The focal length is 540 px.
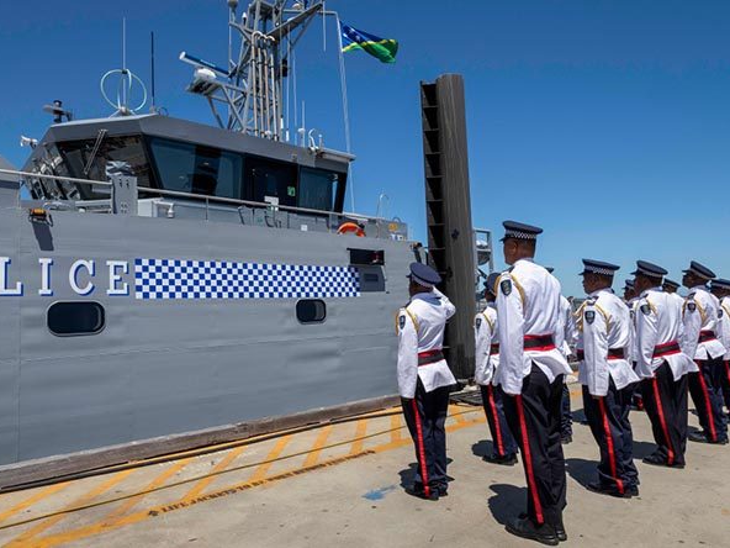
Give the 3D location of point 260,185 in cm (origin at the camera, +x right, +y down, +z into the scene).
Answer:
(-178, -150, 921)

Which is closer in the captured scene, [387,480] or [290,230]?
[387,480]

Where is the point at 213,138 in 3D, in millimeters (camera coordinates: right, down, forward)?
(-2391, -2139, 8552)

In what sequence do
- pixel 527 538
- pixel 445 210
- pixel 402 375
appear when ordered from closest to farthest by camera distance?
pixel 527 538, pixel 402 375, pixel 445 210

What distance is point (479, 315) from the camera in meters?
6.30

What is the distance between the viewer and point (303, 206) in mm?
9830

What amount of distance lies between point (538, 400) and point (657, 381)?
2.32m

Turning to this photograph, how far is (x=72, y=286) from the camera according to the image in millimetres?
6097

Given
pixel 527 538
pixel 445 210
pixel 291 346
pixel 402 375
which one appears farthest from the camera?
pixel 445 210

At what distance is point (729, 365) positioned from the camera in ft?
23.8

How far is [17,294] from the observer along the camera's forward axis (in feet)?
18.9

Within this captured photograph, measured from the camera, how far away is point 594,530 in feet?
13.2

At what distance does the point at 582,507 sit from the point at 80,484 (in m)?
4.87

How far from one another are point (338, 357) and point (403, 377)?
399 cm

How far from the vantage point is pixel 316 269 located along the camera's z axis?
8431 mm

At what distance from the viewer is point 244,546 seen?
12.8 ft

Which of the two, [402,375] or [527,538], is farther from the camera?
[402,375]

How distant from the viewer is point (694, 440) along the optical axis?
6.55 meters

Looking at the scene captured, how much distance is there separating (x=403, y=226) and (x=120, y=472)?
6534 mm

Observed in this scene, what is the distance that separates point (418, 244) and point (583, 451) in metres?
5.00

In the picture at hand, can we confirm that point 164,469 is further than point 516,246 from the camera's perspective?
Yes

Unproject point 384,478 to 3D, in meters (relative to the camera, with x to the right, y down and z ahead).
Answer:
(0.19, 2.01, 5.33)

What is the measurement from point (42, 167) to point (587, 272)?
884cm
